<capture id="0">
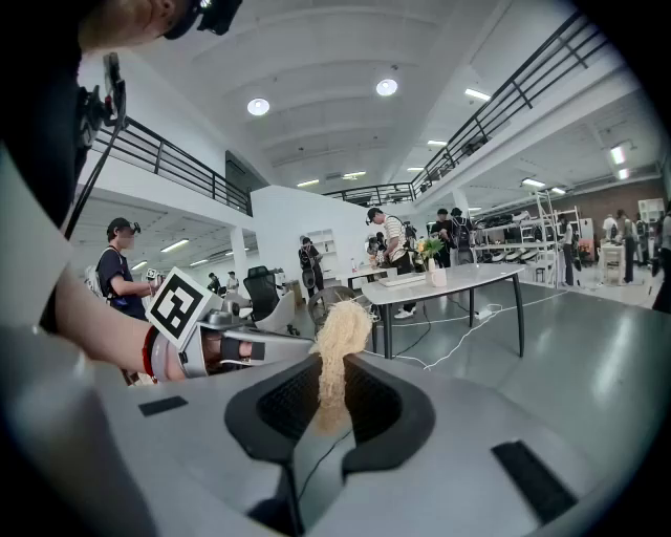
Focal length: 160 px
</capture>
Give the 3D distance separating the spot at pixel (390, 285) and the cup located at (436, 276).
approx. 0.3 m

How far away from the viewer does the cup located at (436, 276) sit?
approx. 0.8 m

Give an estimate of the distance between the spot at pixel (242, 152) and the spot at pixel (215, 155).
approx. 1.2 m

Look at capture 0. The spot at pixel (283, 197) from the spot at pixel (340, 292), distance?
approx. 4.0 m

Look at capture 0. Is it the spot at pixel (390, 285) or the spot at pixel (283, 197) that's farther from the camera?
the spot at pixel (283, 197)

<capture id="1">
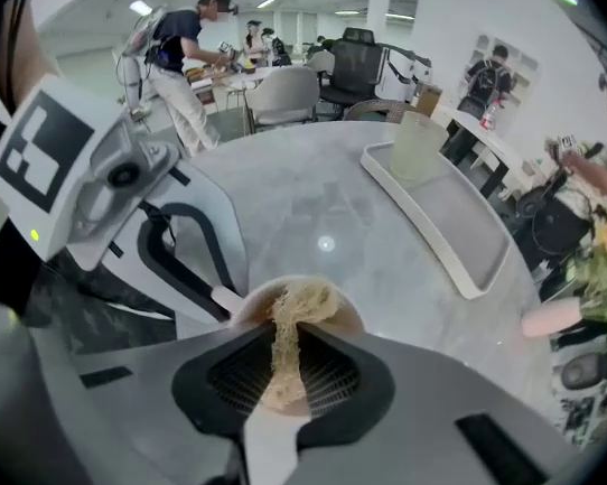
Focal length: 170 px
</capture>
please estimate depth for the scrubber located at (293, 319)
approx. 0.1 m

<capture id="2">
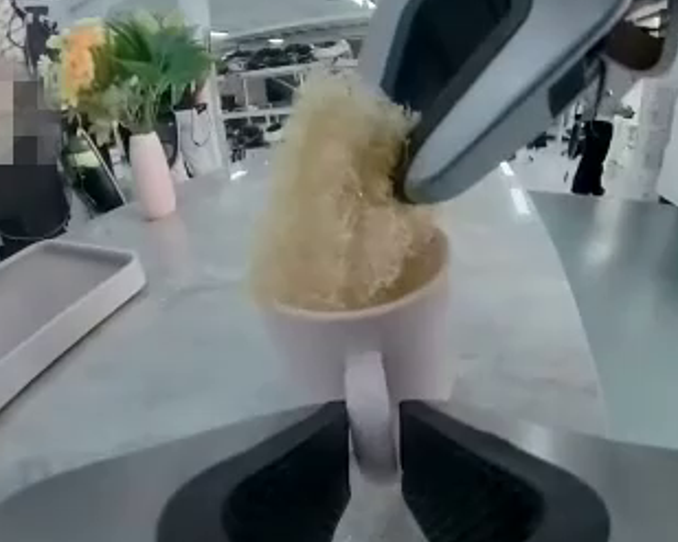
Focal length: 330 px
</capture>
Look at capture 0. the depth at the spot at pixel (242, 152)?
approx. 3.9 m

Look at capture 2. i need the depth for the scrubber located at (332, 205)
approx. 0.1 m

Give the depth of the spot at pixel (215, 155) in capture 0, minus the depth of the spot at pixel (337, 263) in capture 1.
2.8 m

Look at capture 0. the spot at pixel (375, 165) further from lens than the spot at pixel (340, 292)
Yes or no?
yes

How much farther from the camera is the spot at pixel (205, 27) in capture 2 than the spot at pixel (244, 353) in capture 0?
2.9 m

